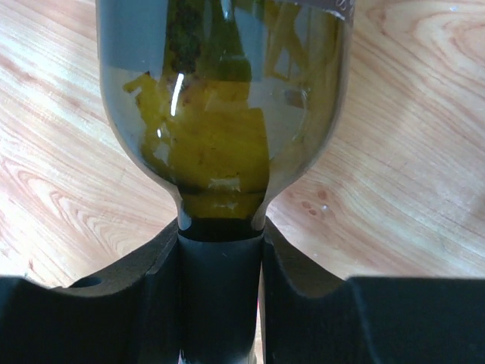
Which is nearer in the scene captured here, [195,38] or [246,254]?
[195,38]

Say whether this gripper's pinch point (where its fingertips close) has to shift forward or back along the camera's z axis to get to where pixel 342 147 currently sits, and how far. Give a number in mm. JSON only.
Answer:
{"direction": "forward", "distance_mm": 23}

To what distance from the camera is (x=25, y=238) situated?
0.293m

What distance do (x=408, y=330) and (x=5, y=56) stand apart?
13.20 inches

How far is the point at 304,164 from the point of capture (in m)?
0.101

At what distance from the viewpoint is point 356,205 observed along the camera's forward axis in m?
0.174

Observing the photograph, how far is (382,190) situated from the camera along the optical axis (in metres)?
0.168

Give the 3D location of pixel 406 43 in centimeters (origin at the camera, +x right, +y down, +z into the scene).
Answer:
(7.7, -6.5, 15.3)

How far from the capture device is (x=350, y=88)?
166 millimetres

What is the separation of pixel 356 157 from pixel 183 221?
104mm

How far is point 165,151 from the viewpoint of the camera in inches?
3.56

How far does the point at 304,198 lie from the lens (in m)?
0.185

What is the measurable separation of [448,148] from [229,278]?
12.1 cm

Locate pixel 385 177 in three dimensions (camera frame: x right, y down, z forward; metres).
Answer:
(0.073, -0.002, 0.166)

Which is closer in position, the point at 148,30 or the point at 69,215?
the point at 148,30

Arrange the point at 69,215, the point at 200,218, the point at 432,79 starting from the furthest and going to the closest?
the point at 69,215 > the point at 432,79 > the point at 200,218

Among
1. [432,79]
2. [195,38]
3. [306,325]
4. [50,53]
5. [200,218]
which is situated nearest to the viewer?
[306,325]

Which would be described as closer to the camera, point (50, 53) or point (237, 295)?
point (237, 295)

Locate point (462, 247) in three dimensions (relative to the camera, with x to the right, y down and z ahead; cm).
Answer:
(10.6, 3.1, 15.8)

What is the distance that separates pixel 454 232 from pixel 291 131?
0.118 m

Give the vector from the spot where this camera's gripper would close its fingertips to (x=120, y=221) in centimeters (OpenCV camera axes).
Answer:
(-8.3, 1.1, 9.3)

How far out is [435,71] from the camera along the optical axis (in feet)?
0.493

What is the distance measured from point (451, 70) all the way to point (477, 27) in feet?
0.064

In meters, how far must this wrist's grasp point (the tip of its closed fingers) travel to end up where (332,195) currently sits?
0.065

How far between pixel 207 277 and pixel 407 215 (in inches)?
4.44

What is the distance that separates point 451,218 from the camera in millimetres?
158

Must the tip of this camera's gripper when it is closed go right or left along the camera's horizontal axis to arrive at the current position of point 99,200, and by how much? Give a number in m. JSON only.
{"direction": "left", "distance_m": 0.101}
